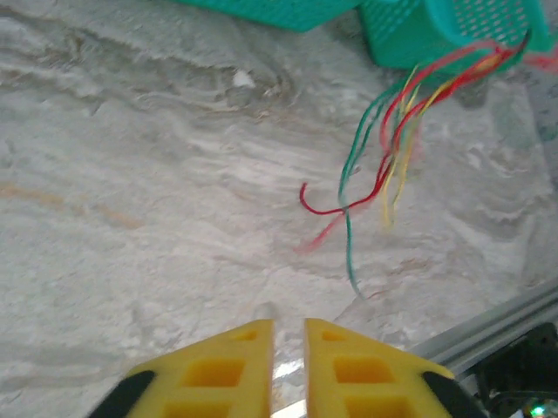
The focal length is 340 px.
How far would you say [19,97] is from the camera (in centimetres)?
22.8

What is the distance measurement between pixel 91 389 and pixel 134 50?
0.251 meters

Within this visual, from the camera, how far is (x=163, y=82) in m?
0.280

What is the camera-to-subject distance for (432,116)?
46.0 centimetres

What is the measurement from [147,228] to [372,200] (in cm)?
23.3

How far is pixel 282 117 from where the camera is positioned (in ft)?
1.095

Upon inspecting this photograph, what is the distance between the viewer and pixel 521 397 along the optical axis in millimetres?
421

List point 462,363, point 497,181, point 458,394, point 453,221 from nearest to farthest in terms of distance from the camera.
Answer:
1. point 458,394
2. point 462,363
3. point 453,221
4. point 497,181

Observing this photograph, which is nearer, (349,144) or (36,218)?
(36,218)

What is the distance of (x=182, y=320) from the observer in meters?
0.253

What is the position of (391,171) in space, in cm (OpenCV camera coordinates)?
(12.5, -4.5, 39.8)

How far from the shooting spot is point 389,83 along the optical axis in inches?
16.85

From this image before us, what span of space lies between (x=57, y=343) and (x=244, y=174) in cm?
18.1

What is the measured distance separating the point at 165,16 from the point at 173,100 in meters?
0.077

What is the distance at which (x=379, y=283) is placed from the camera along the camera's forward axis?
356 mm

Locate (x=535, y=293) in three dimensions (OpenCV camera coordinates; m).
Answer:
(0.380, 0.126, 0.509)

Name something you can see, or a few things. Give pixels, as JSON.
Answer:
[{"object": "cables", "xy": [394, 131]}]
